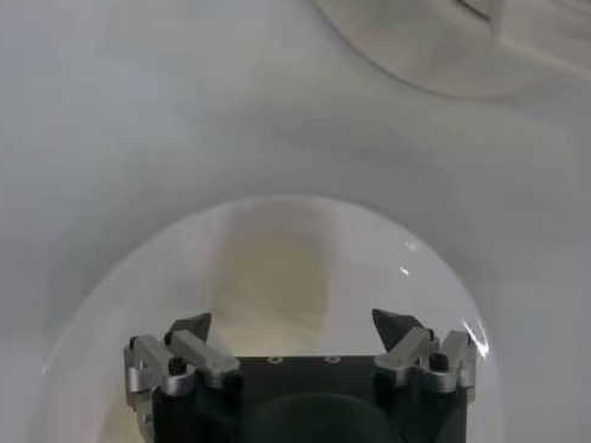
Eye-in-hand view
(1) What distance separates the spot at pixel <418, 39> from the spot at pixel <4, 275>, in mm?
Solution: 312 mm
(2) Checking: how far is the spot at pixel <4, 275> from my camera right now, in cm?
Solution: 22.5 cm
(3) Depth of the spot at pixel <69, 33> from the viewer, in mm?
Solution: 242 mm
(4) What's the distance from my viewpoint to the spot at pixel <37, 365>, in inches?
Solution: 9.0 in
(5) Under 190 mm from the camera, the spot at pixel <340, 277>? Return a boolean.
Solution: false
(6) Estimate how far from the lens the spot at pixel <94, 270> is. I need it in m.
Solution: 0.239 m
